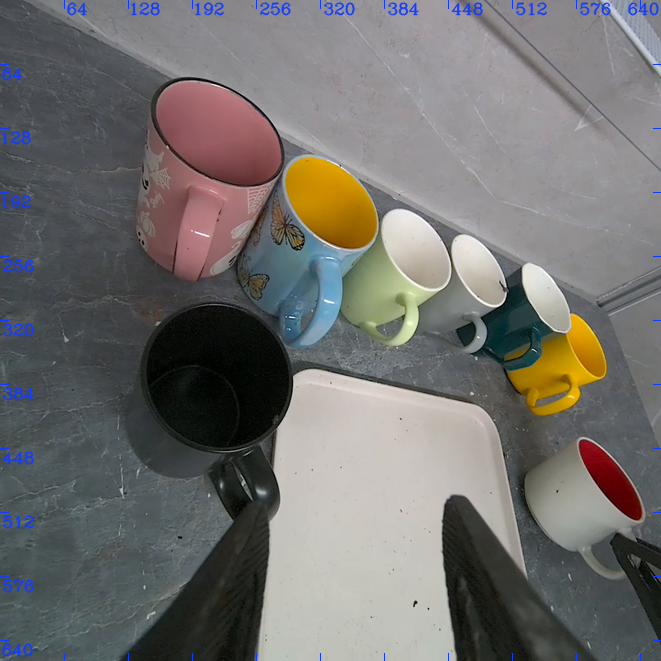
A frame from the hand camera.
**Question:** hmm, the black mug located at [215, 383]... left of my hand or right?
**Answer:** Left, as far as I can tell.

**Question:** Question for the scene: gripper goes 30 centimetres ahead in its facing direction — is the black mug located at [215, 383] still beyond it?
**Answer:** No

